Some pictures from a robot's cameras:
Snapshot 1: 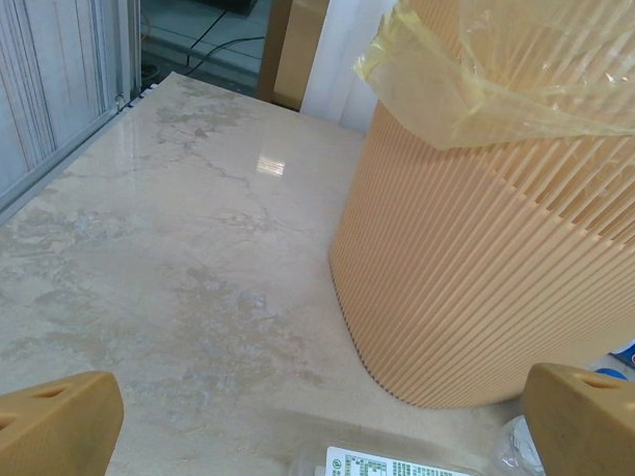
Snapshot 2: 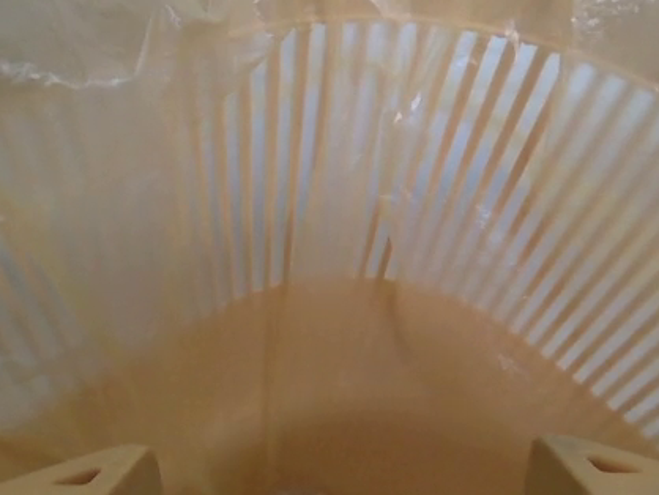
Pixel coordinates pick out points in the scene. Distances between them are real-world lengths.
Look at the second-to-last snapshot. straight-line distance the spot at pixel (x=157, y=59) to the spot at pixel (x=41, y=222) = 2239 millimetres
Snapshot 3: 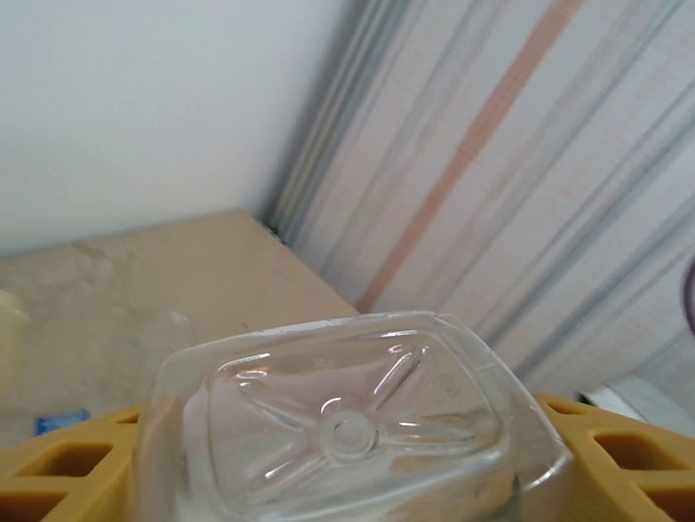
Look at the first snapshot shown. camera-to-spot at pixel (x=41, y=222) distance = 341 millimetres
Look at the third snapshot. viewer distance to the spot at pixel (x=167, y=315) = 600 millimetres
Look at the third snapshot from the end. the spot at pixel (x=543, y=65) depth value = 148 millimetres
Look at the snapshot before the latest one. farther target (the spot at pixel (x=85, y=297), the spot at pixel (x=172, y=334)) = The spot at pixel (x=172, y=334)
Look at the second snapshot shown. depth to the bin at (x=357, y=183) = 146 millimetres
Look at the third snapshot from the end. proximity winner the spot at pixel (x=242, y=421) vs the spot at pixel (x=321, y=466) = The spot at pixel (x=321, y=466)
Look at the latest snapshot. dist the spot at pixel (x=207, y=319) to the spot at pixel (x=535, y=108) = 581 millimetres
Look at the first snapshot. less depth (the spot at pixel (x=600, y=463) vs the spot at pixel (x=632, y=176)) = The spot at pixel (x=600, y=463)
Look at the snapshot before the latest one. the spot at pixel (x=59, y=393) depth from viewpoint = 138 millimetres
